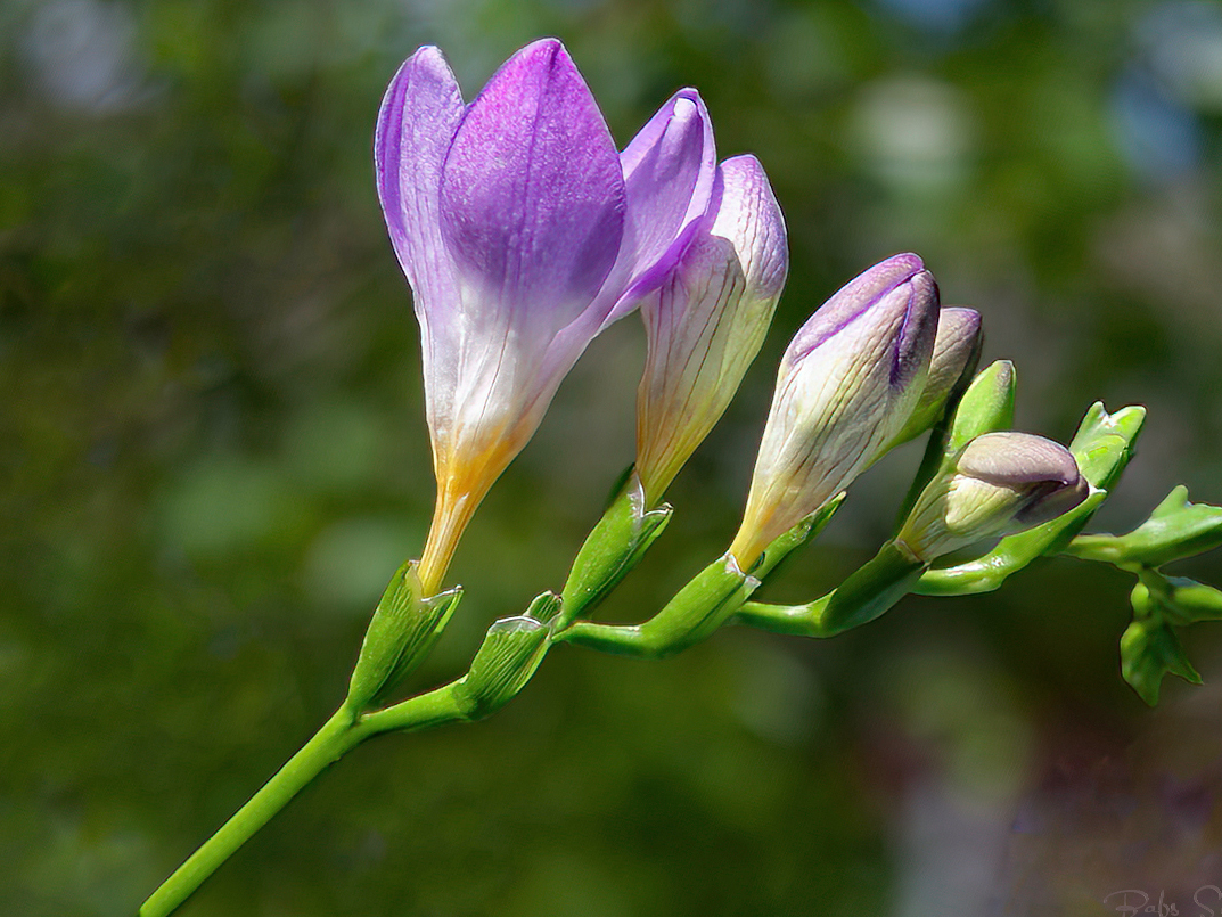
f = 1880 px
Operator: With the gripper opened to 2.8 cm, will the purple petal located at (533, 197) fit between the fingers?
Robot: Yes.
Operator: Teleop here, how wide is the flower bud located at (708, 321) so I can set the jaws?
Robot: For the flower bud located at (708, 321), the width is 1.1 cm.
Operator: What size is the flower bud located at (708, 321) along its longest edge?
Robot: Measured end to end, the flower bud located at (708, 321) is approximately 3.1 cm.
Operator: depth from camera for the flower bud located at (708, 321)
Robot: The estimated depth of the flower bud located at (708, 321) from the camera is 16.4 cm.
